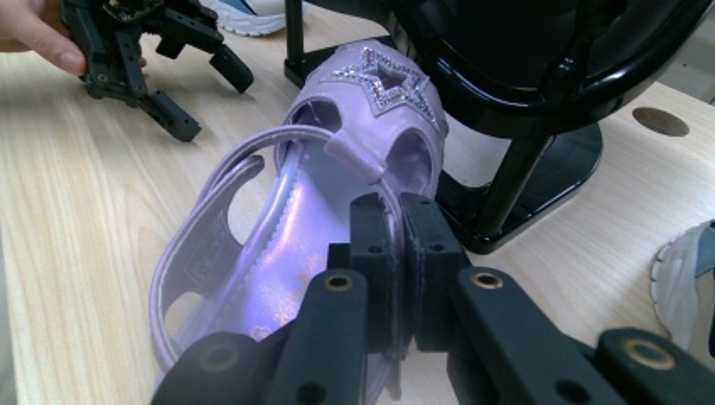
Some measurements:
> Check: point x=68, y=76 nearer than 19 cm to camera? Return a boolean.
False
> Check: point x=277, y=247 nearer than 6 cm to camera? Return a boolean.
False
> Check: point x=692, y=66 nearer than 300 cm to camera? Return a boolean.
True
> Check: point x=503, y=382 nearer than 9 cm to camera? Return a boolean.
True
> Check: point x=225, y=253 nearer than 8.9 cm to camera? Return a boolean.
False
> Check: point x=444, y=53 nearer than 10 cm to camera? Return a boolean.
False
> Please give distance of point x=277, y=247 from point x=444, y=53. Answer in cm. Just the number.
12.3
